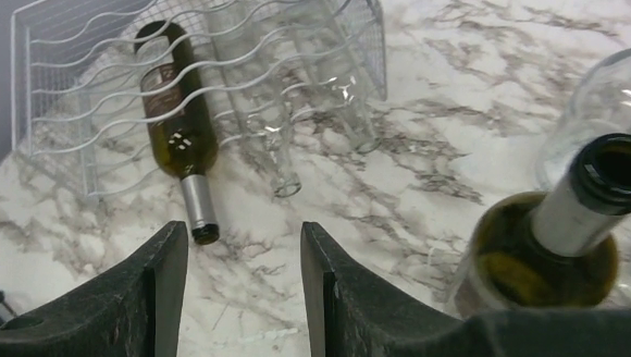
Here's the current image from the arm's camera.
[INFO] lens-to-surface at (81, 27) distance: 26.0 inches.
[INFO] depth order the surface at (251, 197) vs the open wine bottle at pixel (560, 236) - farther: The surface at (251, 197).
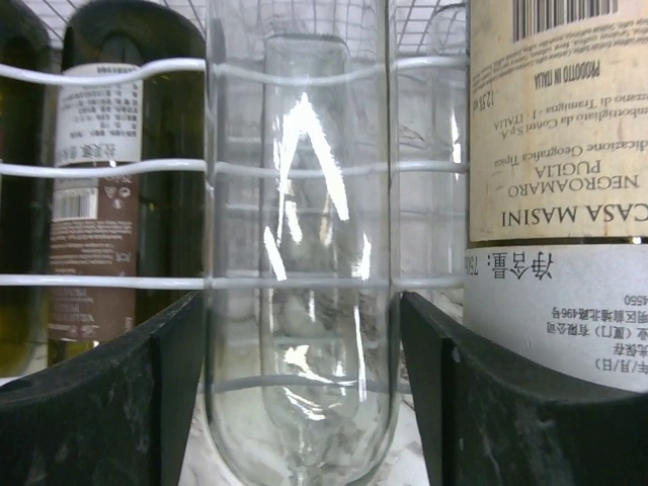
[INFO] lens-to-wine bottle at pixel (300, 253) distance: 6.4 inches.
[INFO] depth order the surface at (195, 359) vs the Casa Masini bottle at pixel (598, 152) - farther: The surface at (195, 359).
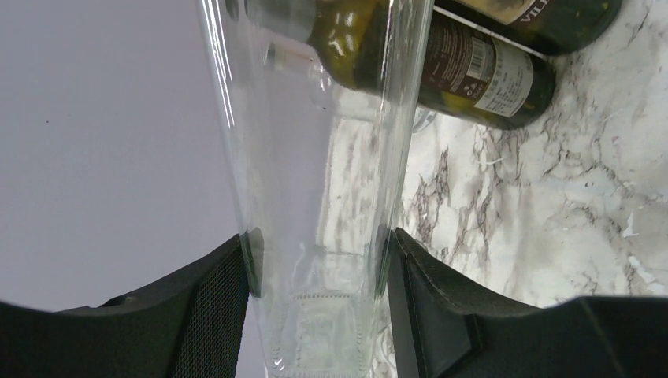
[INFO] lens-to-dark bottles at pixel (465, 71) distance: 10.2 inches.
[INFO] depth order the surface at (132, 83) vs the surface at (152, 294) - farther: The surface at (132, 83).
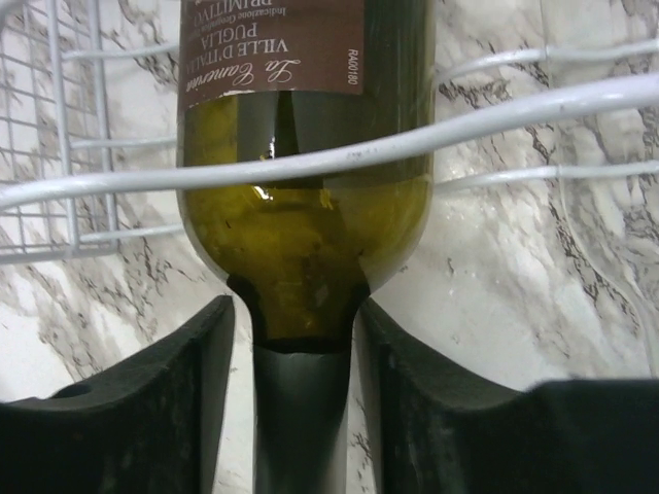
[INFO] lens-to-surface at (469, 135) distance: 2.7 inches.
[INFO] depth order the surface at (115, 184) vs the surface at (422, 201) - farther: The surface at (422, 201).
